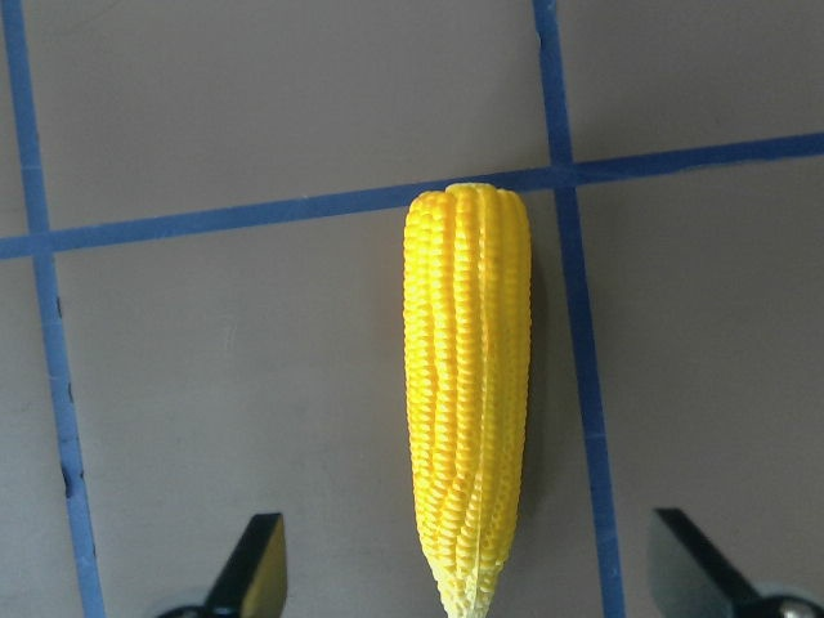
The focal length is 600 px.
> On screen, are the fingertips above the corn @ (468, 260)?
no
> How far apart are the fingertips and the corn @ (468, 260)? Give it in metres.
0.10 m
